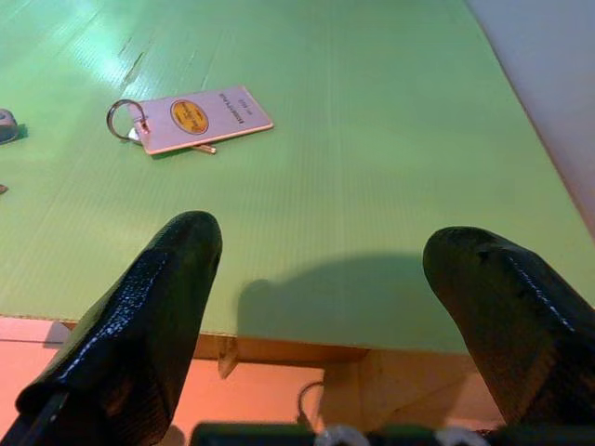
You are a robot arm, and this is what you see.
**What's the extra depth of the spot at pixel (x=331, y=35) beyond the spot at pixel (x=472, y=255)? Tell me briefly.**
Roughly 24.1 cm.

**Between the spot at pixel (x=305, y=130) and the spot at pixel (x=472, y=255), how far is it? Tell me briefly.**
Just about 17.7 cm.

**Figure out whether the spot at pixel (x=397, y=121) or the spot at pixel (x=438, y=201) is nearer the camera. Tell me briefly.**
I'd say the spot at pixel (x=438, y=201).

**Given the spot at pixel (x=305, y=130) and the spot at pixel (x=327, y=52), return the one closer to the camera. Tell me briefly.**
The spot at pixel (x=305, y=130) is nearer the lens.

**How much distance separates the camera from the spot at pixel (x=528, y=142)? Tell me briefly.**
It's 25.6 cm away.

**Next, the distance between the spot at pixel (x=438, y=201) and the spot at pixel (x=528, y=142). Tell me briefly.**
Straight line: 9.6 cm.

